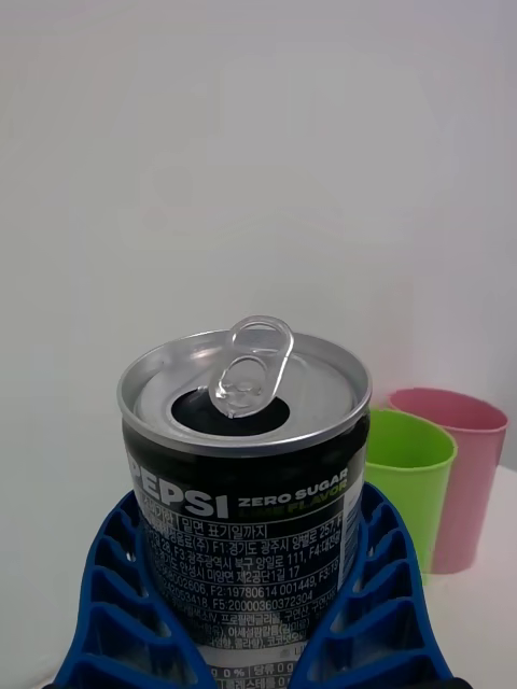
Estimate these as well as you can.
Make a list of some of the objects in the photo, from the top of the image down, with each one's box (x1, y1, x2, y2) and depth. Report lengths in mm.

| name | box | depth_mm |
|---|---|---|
| pink plastic cup | [389, 388, 508, 574] | 628 |
| green plastic cup | [365, 409, 457, 573] | 554 |

